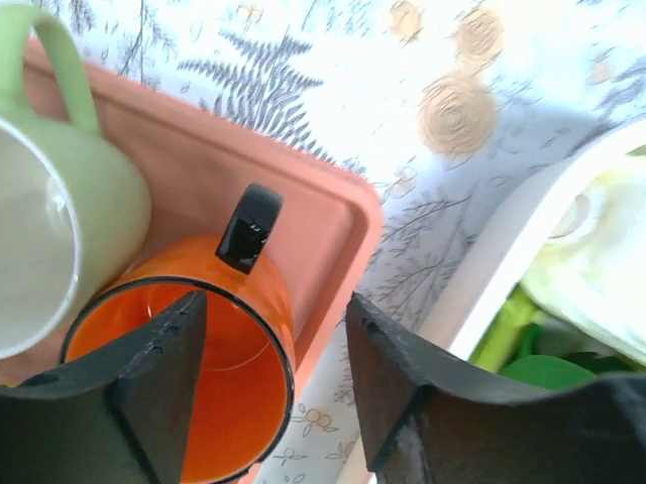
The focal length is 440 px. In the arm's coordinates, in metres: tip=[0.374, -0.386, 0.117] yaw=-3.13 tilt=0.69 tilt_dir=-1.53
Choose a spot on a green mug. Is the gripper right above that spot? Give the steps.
Green mug: at (0, 202)
Spot straight below the gripper: (281, 251)
Gap right in the picture ≈ -0.126 m
Gap up in the picture ≈ 0.030 m
Picture right, in the arm's axes = (cos(yaw), sin(yaw)) = (cos(-3.13), sin(-3.13)) = (-1.000, -0.012)
Picture up, in the arm's axes = (-sin(yaw), cos(yaw)) = (0.012, -1.000)
Move = gap right × picture right + gap up × picture up = -0.126 × (-1.000, -0.012) + 0.030 × (0.012, -1.000) = (0.126, -0.028) m
Goal = tip + move = (0.374, -0.386) + (0.126, -0.028) = (0.500, -0.414) m
Distance to move = √(0.126² + (-0.028)²) = 0.129 m
Lined up (within 0.02 m)? 0.129 ≥ 0.02, so no
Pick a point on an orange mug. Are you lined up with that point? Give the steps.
Orange mug: at (244, 392)
Spot straight below the gripper: (281, 251)
Gap right in the picture ≈ -0.017 m
Gap up in the picture ≈ -0.065 m
Picture right, in the arm's axes = (cos(yaw), sin(yaw)) = (cos(-3.13), sin(-3.13)) = (-1.000, -0.012)
Picture up, in the arm's axes = (-sin(yaw), cos(yaw)) = (0.012, -1.000)
Move = gap right × picture right + gap up × picture up = -0.017 × (-1.000, -0.012) + (-0.065) × (0.012, -1.000) = (0.016, 0.065) m
Goal = tip + move = (0.374, -0.386) + (0.016, 0.065) = (0.390, -0.321) m
Distance to move = √(0.016² + 0.065²) = 0.067 m
Lined up (within 0.02 m)? 0.067 ≥ 0.02, so no
